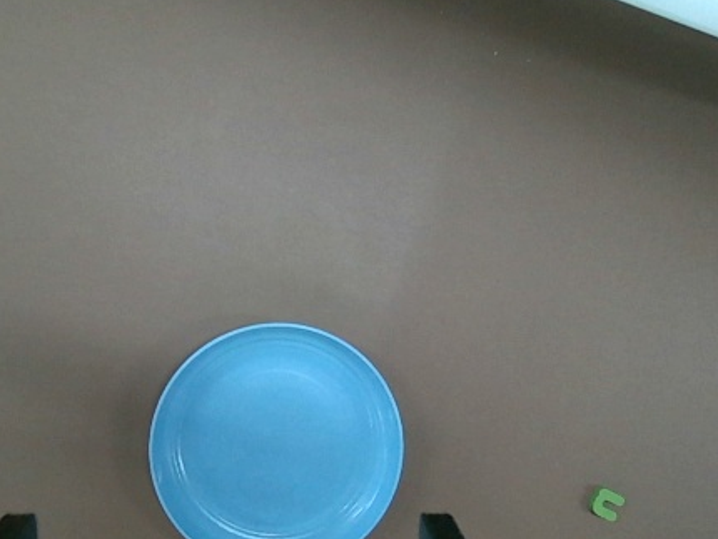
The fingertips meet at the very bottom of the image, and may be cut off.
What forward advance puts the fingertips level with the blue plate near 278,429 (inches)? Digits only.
13.8
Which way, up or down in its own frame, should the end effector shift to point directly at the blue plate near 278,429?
down
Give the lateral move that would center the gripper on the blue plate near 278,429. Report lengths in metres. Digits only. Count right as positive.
0.016
